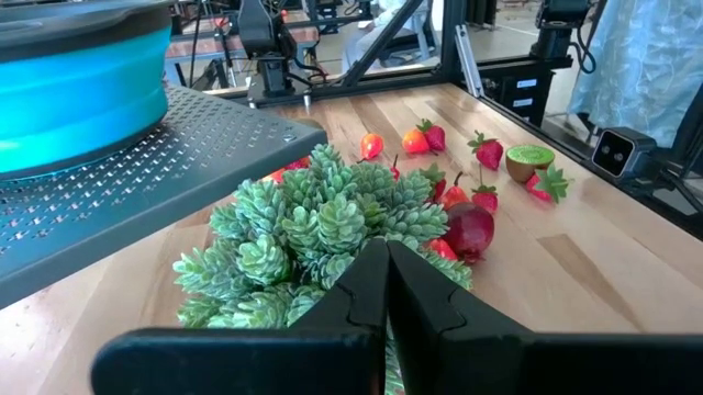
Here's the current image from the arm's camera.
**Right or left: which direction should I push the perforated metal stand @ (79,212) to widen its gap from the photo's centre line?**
left

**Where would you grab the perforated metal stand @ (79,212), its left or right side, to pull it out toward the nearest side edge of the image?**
left

